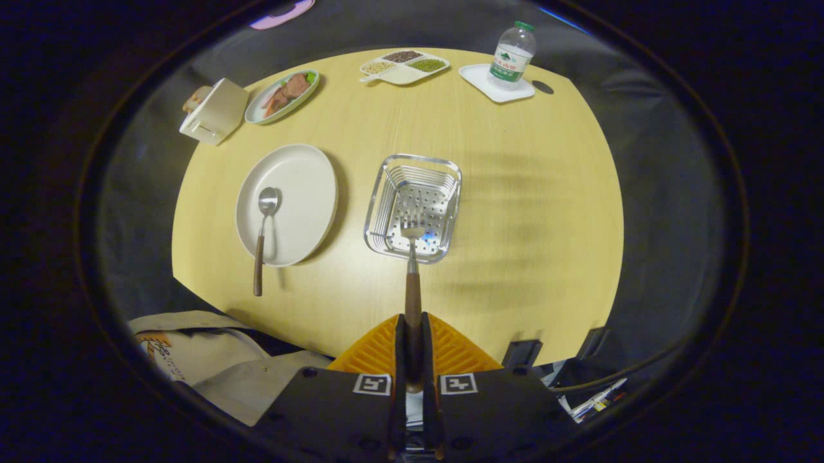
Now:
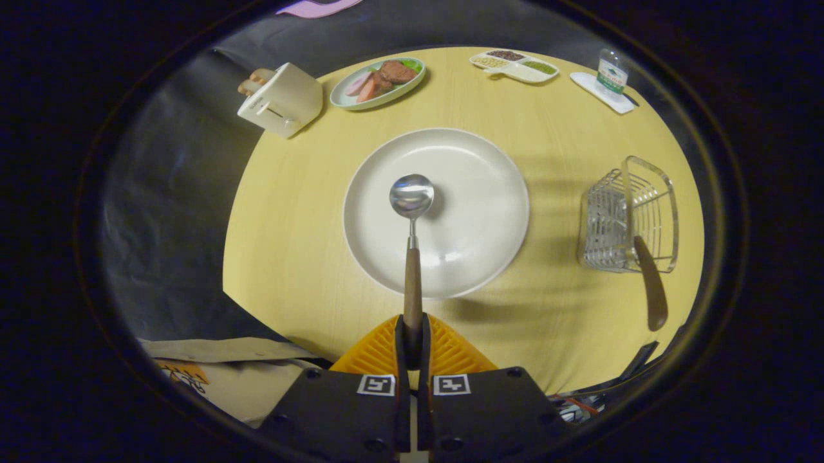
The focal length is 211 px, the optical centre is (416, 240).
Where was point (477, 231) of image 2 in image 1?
[308, 223]
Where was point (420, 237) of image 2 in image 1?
[277, 228]
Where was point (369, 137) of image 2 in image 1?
[262, 150]
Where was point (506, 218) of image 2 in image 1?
[325, 213]
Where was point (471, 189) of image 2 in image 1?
[308, 191]
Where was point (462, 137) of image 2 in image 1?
[307, 151]
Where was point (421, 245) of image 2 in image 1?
[278, 234]
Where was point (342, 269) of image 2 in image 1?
[239, 252]
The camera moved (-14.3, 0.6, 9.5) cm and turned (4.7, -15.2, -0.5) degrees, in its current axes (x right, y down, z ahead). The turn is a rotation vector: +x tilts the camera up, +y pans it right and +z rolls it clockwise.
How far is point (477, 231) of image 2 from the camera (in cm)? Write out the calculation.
Match in image 1: (308, 223)
Lens distortion: too large to triangulate
Depth by eye ≈ 21.8 cm
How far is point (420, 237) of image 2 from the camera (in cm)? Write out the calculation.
Match in image 1: (277, 228)
Lens distortion: too large to triangulate
Depth by eye ≈ 23.8 cm
